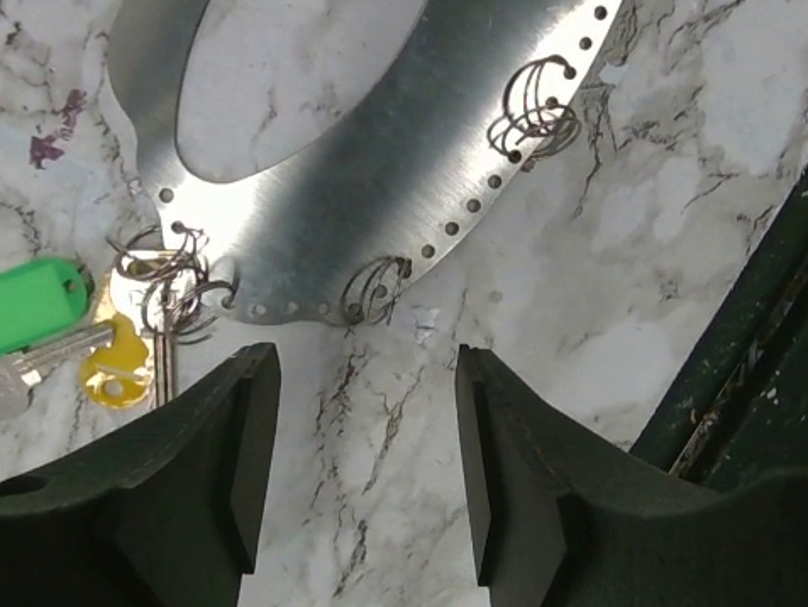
- With a tolerance of 1.7 in, is the gripper pointed at the green key located at (36, 300)? (yes/no)
- no
- how far sideways is the perforated plate located at (400, 178) from the tool tip
- right: 0.3 in
